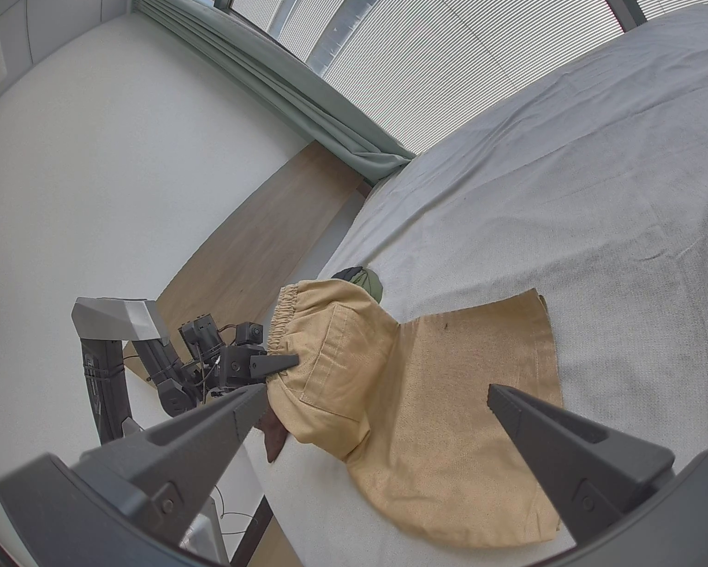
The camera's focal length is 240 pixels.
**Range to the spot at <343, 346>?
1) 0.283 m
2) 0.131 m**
1)

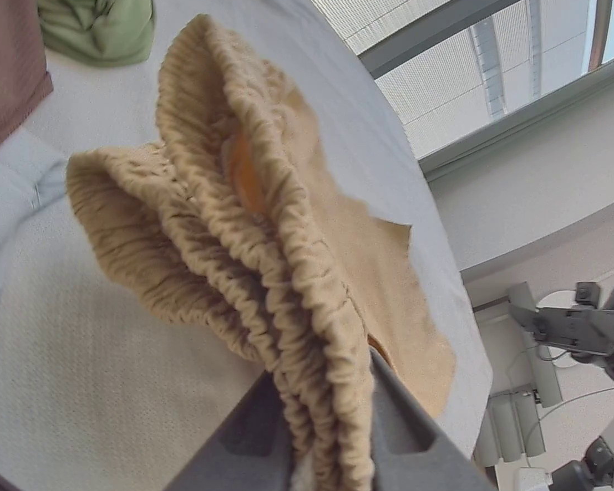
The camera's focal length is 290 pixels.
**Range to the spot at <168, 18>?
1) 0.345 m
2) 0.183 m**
2)

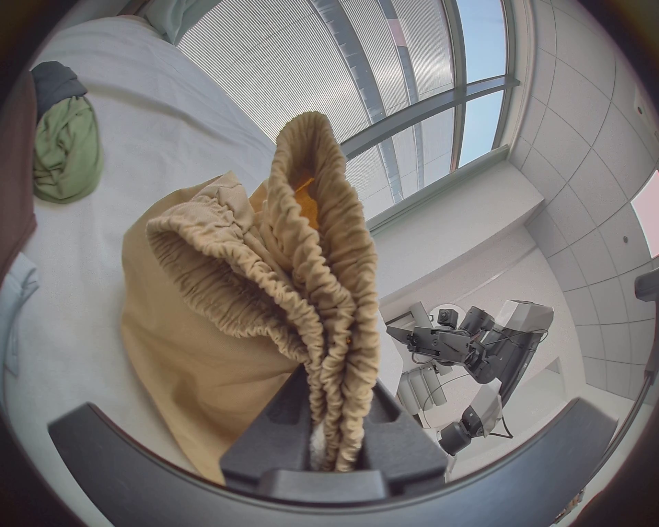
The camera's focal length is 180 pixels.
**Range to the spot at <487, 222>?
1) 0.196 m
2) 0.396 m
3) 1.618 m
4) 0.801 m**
3)

